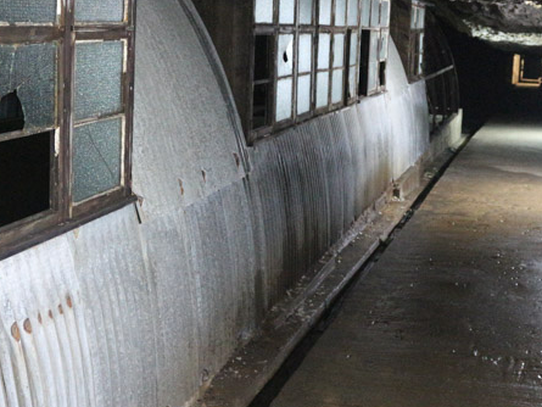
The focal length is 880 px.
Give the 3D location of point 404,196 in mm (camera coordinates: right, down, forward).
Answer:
(2143, -112, 14117)

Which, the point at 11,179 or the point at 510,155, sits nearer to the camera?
the point at 11,179

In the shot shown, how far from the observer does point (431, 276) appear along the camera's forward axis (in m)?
9.70

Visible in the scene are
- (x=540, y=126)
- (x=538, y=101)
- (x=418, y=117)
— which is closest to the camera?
(x=418, y=117)

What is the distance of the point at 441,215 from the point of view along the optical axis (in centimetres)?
1274

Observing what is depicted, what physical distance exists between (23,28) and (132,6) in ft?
3.75

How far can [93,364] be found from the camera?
467 cm

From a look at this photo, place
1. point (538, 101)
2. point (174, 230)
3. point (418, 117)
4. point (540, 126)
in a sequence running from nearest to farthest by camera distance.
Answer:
point (174, 230), point (418, 117), point (540, 126), point (538, 101)

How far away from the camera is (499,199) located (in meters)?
14.0

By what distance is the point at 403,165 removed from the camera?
15.2m

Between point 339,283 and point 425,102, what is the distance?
954cm

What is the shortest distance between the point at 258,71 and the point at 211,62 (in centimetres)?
266

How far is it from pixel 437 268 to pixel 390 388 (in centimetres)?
343

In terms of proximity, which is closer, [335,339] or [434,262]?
[335,339]

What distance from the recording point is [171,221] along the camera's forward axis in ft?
18.8

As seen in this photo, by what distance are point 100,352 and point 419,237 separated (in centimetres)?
724

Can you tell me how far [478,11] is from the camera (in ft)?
59.7

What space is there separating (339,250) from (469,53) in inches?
919

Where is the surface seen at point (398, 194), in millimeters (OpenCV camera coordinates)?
(1995, -147, 13766)

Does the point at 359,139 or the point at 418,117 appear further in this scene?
the point at 418,117

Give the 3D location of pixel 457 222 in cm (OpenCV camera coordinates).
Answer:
(259, 26, 1229)

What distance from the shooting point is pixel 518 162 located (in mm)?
17873

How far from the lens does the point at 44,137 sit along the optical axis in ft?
26.7
